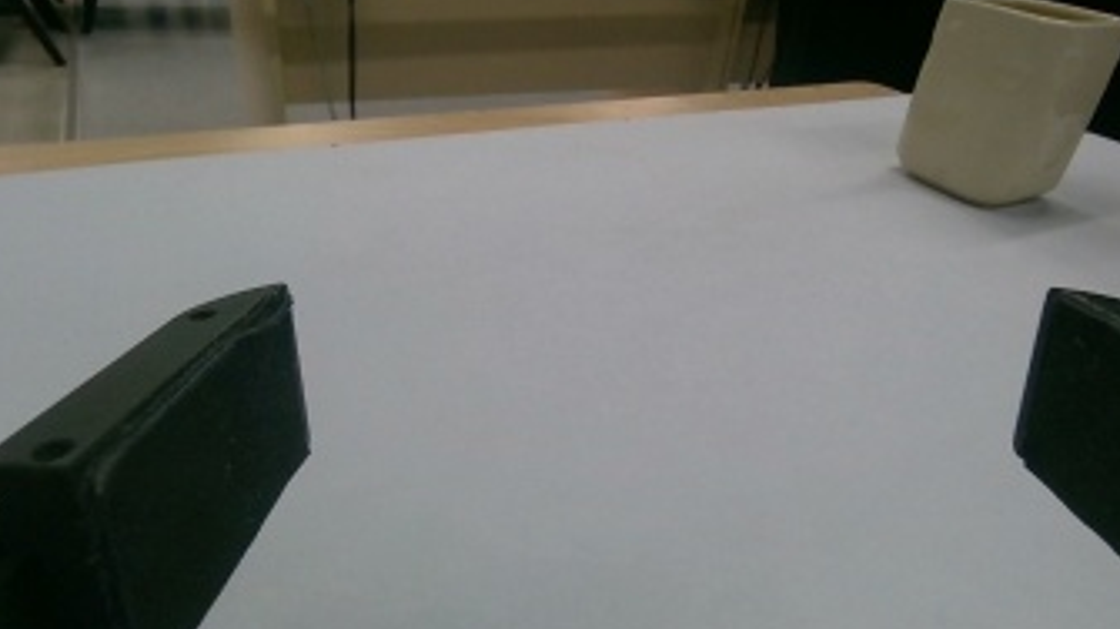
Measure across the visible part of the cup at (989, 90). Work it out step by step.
Actual span ~ 9.5 cm
Edge pixels: (925, 68), (1086, 124)
Span in the image = sqrt((1086 - 925)**2 + (124 - 68)**2) = 170 px
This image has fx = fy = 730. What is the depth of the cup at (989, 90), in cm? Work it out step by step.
Depth = focal length * actual span / span in the image = 730 * 9.5 / 170 = 40.8 cm
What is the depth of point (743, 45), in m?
1.902
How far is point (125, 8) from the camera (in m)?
3.363
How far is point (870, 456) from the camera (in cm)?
23.4
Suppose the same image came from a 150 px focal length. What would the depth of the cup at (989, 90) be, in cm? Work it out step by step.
Depth = focal length * actual span / span in the image = 150 * 9.5 / 170 = 8.4 cm
